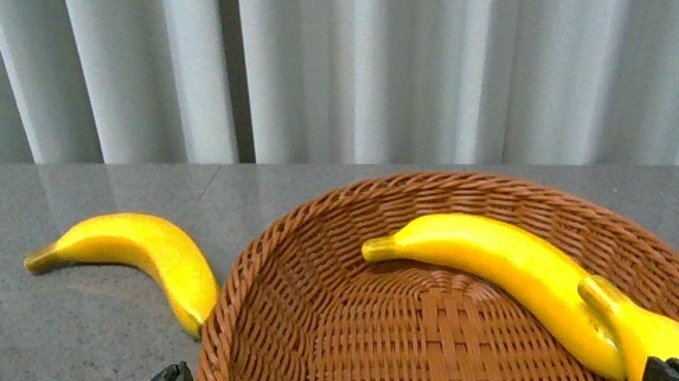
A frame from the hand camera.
the banana basket at <259, 369> less than 10 in from the end effector fingertips
yes
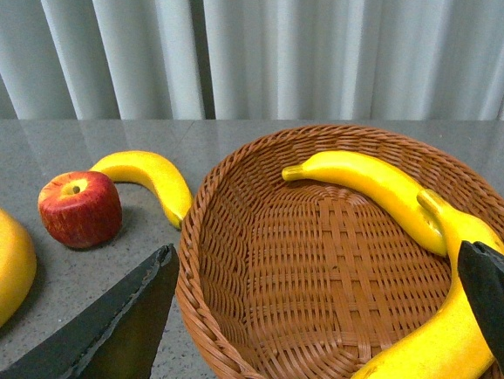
the finger-side banana at <436, 326> less than 9 in from the end effector fingertips
yes
